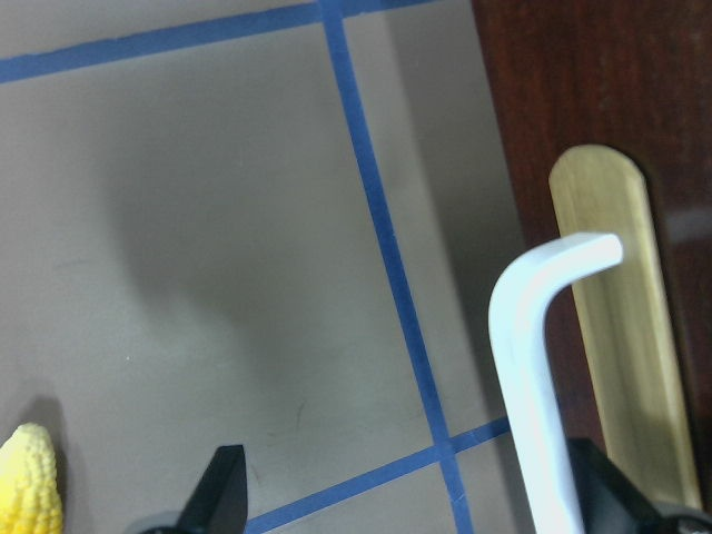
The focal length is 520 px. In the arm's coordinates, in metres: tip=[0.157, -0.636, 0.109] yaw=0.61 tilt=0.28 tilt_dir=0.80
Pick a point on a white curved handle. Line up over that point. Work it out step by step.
White curved handle: at (525, 289)
Where the gripper would land: (326, 366)
Error right in the image ≈ 0.024 m
Error up in the image ≈ 0.052 m
Image right, in the arm's axes = (cos(yaw), sin(yaw)) = (cos(0.61), sin(0.61)) = (0.820, 0.573)
Image up, in the arm's axes = (-sin(yaw), cos(yaw)) = (-0.573, 0.820)
Move = error right · image right + error up · image up = 0.024 · (0.820, 0.573) + 0.052 · (-0.573, 0.820) = (-0.010, 0.056) m
Target = tip + move = (0.157, -0.636) + (-0.010, 0.056) = (0.147, -0.580) m
Distance to move = √((-0.010)² + 0.056²) = 0.057 m
Lined up before the move (within 0.02 m)? 0.057 ≥ 0.02, so no
